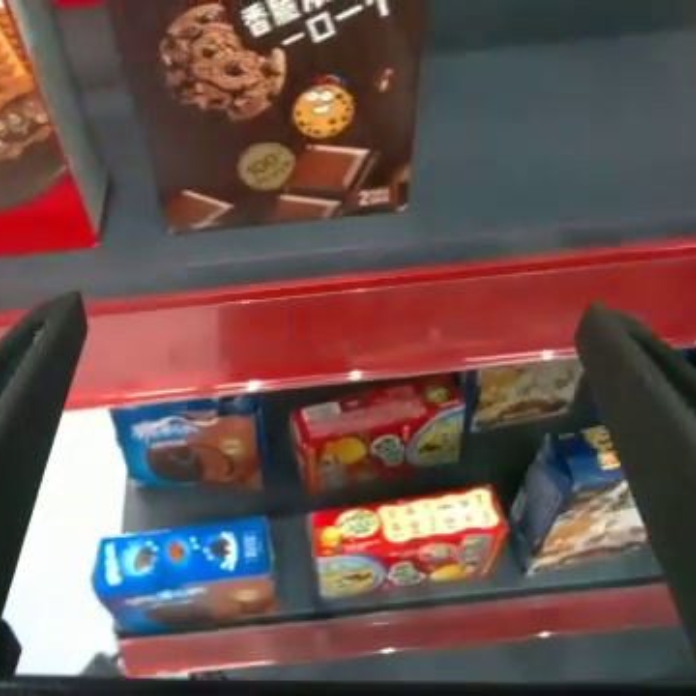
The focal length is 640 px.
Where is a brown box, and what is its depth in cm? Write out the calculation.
Location: (273, 80)
Opposite edges: (142, 116), (414, 116)
Apparent span = 414 - 142 = 272 px
Actual span ~ 8.9 cm
Depth = focal length * actual span / apparent span = 640 * 8.9 / 272 = 20.9 cm
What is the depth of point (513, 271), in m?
0.225
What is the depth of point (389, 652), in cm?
50.8
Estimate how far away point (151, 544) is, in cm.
48.3
